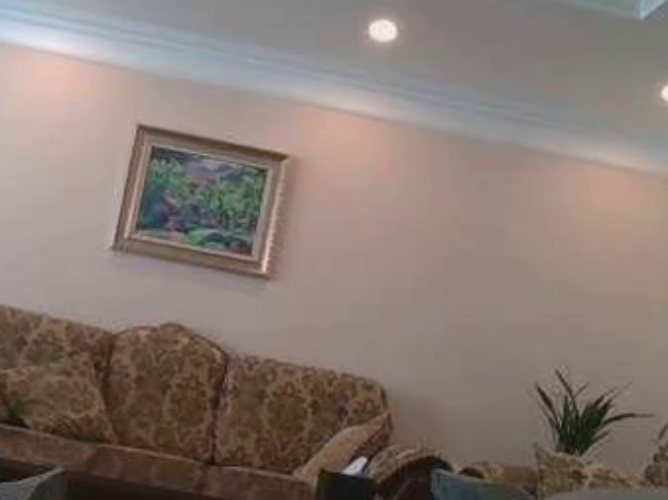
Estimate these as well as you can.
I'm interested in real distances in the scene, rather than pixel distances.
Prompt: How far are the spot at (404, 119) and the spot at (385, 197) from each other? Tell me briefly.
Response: 0.43 m or so.

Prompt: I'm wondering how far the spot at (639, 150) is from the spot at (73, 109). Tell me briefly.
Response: Approximately 2.96 m.

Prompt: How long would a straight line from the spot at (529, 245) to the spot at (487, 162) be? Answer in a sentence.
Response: It's about 0.48 m.

